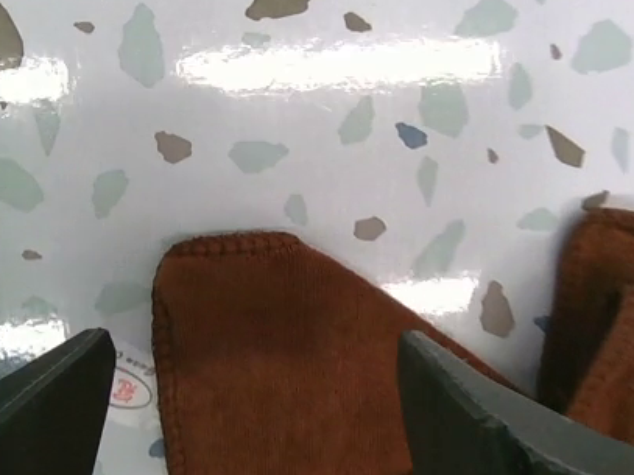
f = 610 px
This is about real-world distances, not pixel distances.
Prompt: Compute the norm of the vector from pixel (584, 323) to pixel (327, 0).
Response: 13.5 centimetres

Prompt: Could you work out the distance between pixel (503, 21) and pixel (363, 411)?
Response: 13.2 centimetres

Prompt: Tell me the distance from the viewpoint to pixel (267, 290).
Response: 18.4 centimetres

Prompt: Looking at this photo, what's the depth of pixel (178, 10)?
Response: 16.9 centimetres

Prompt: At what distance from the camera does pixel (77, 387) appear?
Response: 11.9 centimetres

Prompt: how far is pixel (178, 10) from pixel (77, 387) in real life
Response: 10.7 centimetres

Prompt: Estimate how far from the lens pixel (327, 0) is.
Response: 17.8 centimetres

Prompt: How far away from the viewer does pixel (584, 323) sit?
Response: 20.8 centimetres

